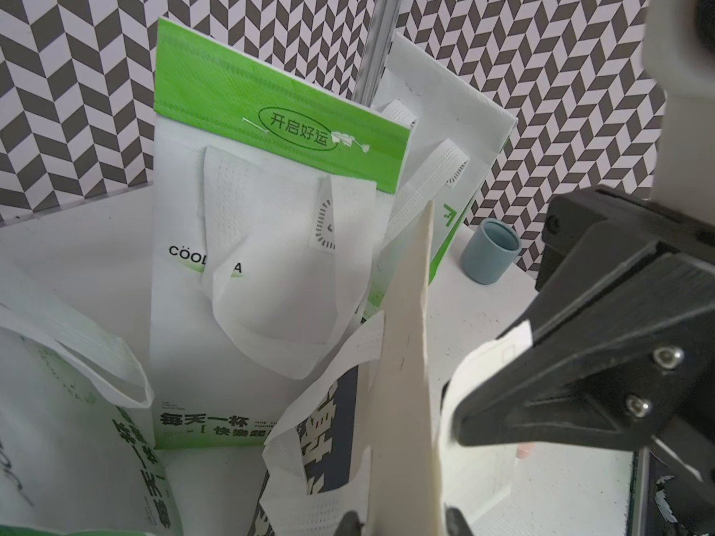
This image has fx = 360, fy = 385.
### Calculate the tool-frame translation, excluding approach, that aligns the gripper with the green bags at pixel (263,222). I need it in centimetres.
Move 6.1 centimetres to the left and 4.6 centimetres up.

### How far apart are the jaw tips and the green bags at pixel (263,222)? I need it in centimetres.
14.2 centimetres away.

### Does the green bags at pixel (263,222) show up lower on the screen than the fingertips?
No.

